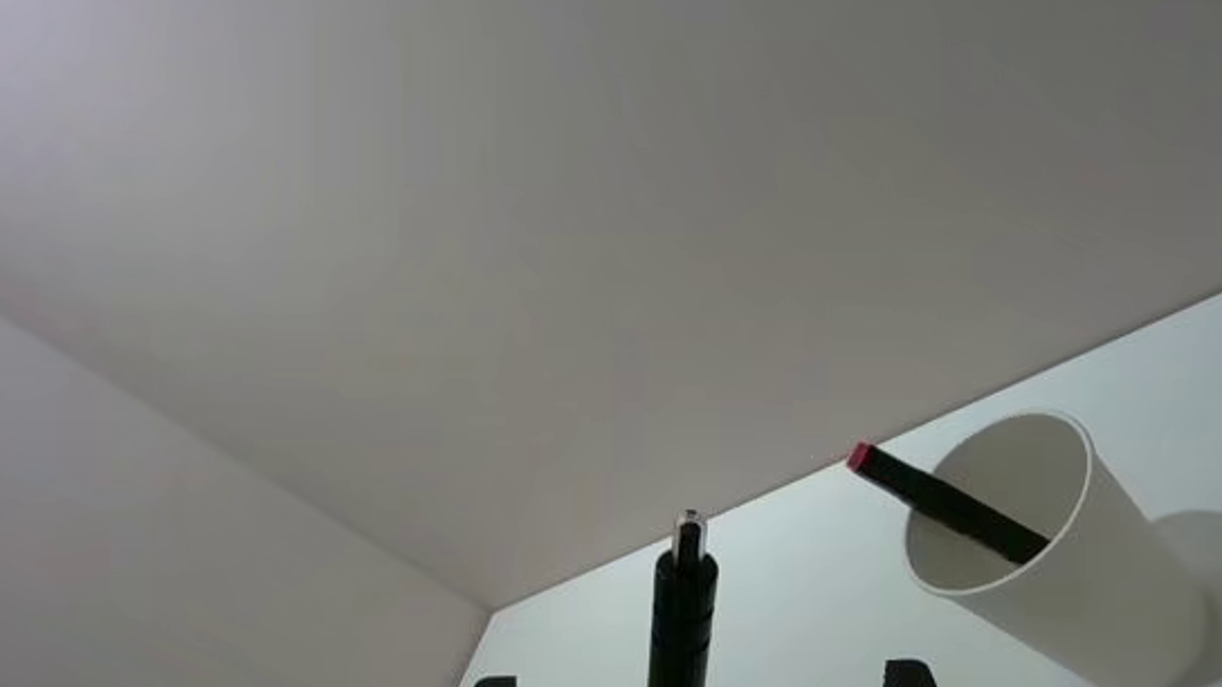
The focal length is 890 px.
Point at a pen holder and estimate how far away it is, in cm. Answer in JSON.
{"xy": [1079, 573], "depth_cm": 32.1}
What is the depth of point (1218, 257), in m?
0.47
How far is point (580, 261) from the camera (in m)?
0.59
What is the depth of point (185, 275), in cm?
71.8
